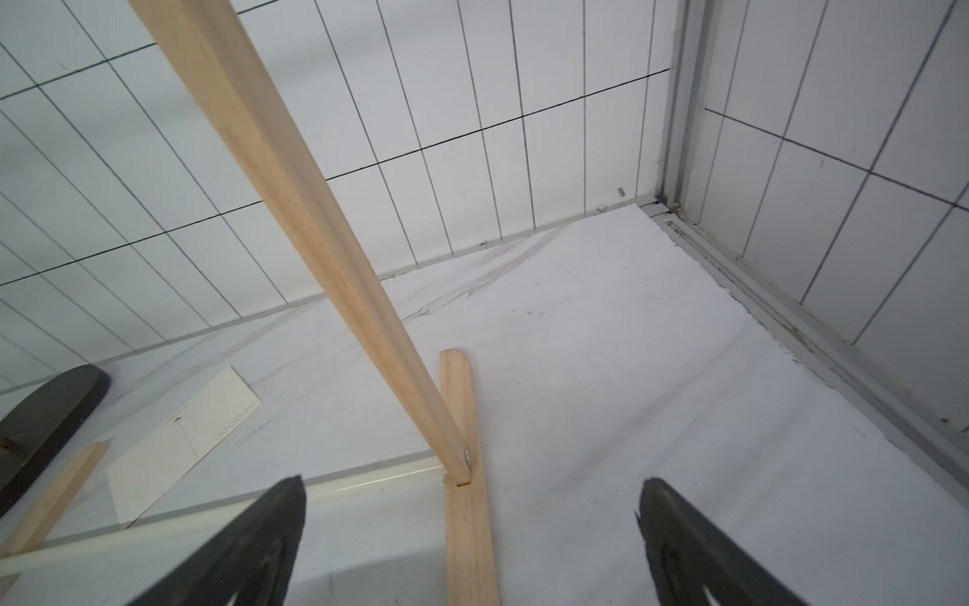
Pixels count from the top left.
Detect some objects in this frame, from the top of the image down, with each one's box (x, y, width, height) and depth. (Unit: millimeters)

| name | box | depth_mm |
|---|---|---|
| wooden rack | [131, 0, 368, 606] | 87 |
| white paper card | [107, 367, 154, 160] | 343 |

